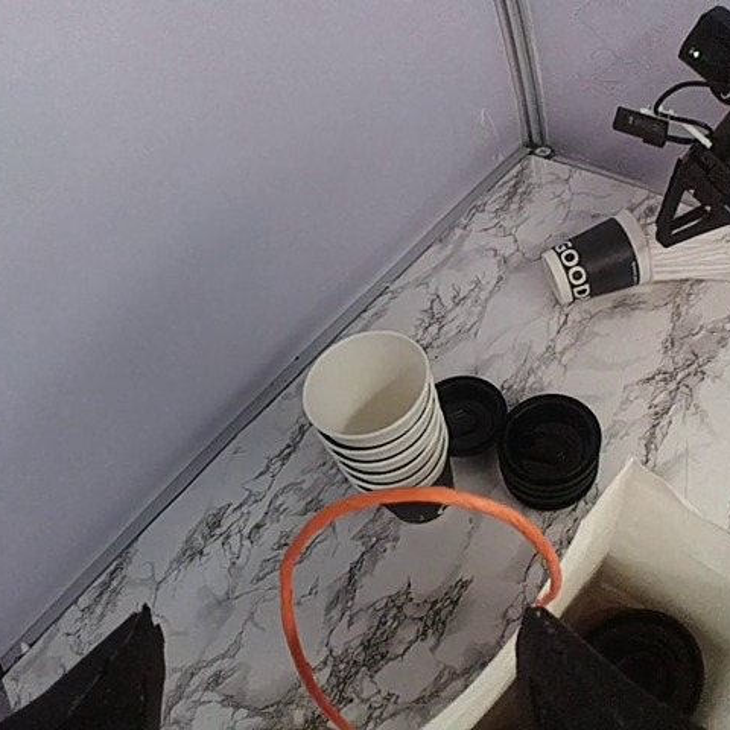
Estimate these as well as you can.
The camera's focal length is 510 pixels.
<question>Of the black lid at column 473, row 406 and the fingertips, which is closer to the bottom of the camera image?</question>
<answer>the fingertips</answer>
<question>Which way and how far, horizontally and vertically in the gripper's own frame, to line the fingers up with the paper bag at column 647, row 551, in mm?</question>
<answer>right by 152 mm, then down by 78 mm</answer>
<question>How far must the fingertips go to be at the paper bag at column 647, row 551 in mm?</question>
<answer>194 mm</answer>
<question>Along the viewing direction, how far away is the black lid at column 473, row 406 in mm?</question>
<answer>512 mm</answer>
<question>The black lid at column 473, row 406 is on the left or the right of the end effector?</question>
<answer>right</answer>
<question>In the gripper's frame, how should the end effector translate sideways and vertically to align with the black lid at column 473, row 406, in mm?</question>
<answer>right by 141 mm, then down by 155 mm</answer>
